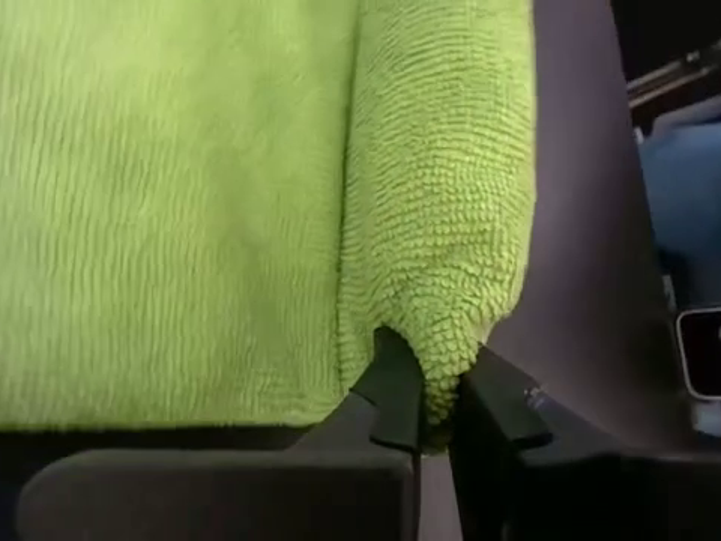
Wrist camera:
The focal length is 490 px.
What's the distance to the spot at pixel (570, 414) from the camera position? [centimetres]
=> Around 6.7 centimetres.
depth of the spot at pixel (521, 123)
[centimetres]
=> Depth: 11.9 centimetres.
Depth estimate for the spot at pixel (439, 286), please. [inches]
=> I'd say 4.0 inches.
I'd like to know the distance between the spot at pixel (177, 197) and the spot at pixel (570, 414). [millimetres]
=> I get 96 millimetres.
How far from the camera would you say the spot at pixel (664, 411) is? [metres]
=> Estimated at 0.236 metres.
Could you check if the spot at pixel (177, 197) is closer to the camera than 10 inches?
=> yes
